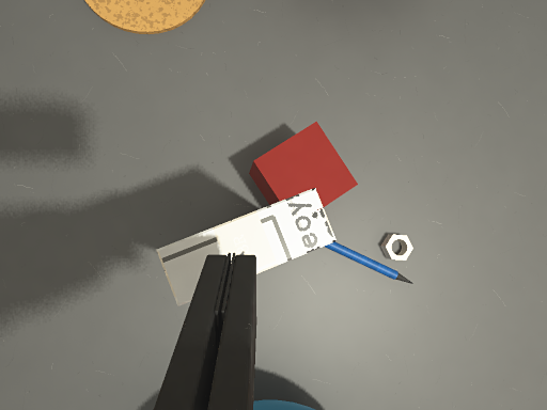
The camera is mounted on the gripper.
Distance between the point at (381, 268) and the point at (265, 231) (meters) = 0.19
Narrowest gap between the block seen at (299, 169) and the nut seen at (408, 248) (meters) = 0.05
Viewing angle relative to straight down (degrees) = 8
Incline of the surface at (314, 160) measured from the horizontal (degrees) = 0
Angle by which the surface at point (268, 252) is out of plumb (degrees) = 90
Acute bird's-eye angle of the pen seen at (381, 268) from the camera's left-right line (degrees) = 25
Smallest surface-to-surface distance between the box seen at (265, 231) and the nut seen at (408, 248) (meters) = 0.08
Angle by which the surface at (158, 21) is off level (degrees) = 0
